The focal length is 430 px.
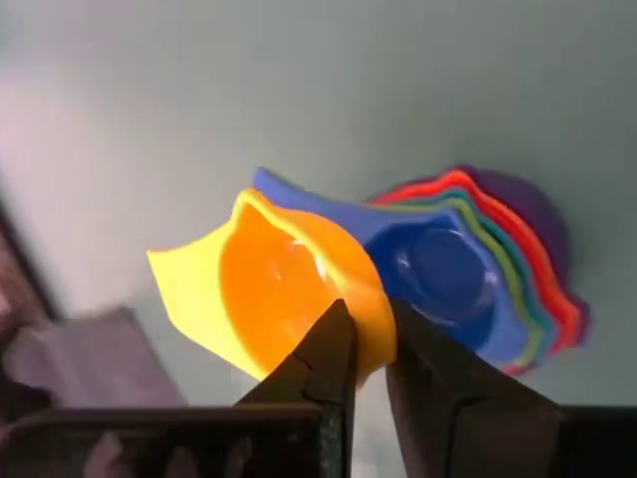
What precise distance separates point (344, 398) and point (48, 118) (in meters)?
0.46

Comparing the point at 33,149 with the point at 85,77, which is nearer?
the point at 85,77

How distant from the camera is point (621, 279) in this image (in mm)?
172

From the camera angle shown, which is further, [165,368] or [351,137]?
[165,368]

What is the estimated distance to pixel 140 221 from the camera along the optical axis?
374mm

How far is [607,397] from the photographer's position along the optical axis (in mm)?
187

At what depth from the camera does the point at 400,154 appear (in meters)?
0.21

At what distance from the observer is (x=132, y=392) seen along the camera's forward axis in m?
0.40

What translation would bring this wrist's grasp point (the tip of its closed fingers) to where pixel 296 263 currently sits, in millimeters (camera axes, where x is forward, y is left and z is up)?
(17, 19, 13)

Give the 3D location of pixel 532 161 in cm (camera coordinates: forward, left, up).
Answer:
(17.9, -9.1, 3.3)

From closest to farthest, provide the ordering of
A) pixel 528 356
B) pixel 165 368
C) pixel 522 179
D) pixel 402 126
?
1. pixel 528 356
2. pixel 522 179
3. pixel 402 126
4. pixel 165 368

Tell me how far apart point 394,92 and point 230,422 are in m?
0.20

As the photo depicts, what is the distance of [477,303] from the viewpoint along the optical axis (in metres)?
0.15

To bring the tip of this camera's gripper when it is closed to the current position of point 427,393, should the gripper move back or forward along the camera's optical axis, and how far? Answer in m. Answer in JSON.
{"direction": "back", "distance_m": 0.036}

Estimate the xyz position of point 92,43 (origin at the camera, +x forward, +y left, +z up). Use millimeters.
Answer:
(340, 177, 154)

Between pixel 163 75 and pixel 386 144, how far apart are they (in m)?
0.18

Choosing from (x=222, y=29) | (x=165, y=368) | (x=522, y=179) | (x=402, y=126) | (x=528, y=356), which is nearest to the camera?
(x=528, y=356)

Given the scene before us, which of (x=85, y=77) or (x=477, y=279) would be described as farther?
(x=85, y=77)

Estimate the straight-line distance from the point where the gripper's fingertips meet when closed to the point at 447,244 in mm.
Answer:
57

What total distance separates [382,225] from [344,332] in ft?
0.26

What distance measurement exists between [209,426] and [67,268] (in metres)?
0.53

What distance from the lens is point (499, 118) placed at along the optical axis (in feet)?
0.60

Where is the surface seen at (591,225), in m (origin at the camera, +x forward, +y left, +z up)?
(0.173, -0.112, 0.006)

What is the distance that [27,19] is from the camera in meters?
0.39

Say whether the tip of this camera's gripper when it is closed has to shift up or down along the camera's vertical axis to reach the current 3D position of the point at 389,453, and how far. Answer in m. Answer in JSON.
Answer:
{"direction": "down", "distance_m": 0.120}

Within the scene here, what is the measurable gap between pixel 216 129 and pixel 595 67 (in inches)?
8.43

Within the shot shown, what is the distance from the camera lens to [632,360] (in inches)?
6.98
